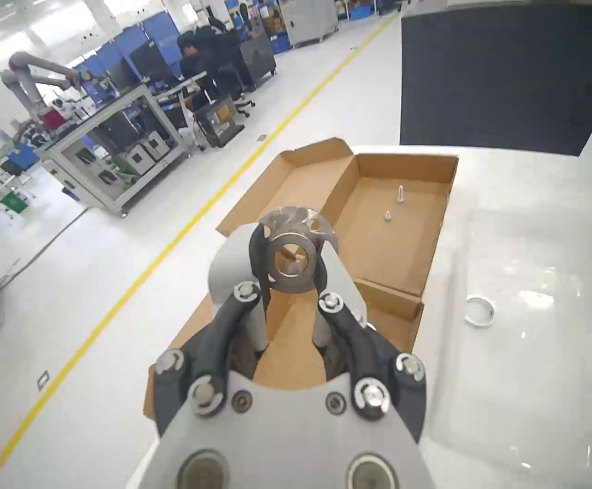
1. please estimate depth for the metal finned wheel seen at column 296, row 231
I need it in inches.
The metal finned wheel seen at column 296, row 231 sits about 5.2in away.
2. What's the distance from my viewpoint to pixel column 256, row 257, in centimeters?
I'd say 11.6cm.
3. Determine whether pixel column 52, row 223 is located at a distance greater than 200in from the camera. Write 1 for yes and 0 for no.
0
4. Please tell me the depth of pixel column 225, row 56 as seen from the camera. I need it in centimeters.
Somewhere near 296.4cm.
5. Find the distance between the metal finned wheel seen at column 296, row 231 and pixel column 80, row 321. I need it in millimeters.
Around 2284mm.
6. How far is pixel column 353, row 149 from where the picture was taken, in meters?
Close to 0.671m.
